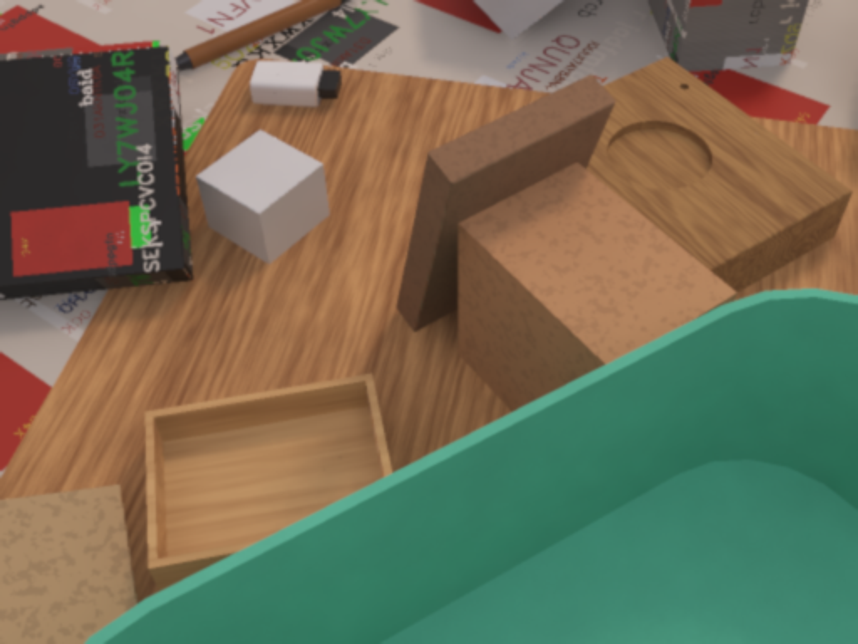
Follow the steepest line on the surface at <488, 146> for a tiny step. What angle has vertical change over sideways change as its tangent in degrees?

15

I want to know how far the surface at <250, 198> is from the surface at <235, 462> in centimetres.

10.7

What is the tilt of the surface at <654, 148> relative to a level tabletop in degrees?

0

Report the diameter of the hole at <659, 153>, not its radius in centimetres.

4.3

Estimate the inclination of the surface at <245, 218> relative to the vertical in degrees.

0

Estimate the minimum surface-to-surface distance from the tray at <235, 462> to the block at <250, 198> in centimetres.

7.7

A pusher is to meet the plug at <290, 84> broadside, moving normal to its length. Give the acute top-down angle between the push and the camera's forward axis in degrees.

6

